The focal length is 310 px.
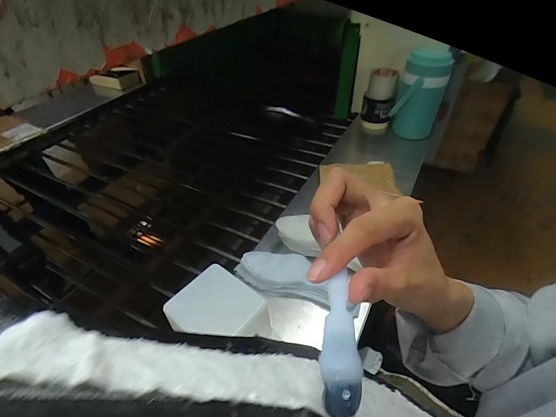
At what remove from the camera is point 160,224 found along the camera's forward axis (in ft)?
3.674

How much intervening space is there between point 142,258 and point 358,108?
1024mm

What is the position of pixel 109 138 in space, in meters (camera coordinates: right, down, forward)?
(-0.652, -0.271, 1.182)

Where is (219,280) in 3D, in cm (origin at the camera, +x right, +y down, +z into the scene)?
(-8.1, 10.0, 42.3)

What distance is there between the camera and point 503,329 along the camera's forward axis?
278 mm

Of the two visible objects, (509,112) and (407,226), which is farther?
(509,112)

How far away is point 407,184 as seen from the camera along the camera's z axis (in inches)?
33.80

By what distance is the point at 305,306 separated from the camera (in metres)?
0.511

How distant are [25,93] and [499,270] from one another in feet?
6.269

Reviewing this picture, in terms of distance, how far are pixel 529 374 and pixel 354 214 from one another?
240 millimetres

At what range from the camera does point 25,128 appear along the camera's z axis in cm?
100.9

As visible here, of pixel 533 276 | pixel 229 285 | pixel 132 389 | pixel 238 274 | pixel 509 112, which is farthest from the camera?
pixel 509 112

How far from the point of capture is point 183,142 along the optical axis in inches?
44.40

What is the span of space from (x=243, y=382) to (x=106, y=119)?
4.347 ft

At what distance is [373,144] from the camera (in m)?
0.944

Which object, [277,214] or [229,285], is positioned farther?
[277,214]

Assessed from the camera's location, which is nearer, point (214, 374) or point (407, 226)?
point (214, 374)

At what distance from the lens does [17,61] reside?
237 millimetres

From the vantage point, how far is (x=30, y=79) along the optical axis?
0.810 ft

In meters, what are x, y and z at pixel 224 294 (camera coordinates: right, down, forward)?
(-0.070, 0.114, 0.403)

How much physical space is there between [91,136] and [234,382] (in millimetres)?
1276

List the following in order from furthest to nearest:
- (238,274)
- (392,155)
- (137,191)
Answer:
(137,191)
(392,155)
(238,274)

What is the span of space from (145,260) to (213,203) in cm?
34.2
